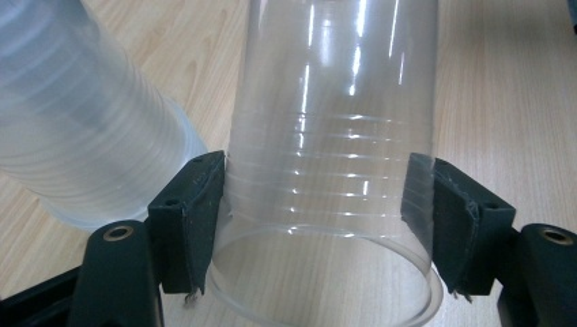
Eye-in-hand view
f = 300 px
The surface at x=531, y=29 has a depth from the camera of 0.28 metres.
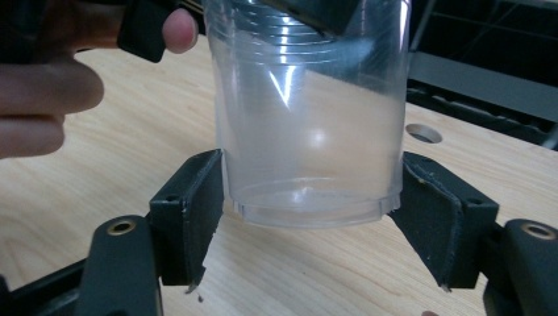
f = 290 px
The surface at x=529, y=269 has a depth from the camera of 0.05 metres.
